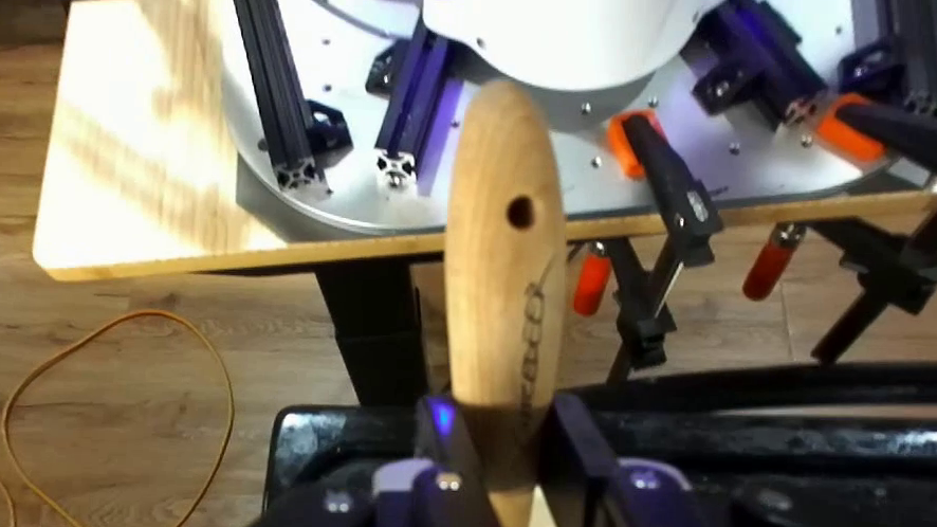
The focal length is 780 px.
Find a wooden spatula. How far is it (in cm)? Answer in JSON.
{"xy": [506, 212], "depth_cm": 15.1}
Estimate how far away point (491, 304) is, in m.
0.155
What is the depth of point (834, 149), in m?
0.444
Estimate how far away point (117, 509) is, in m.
1.381
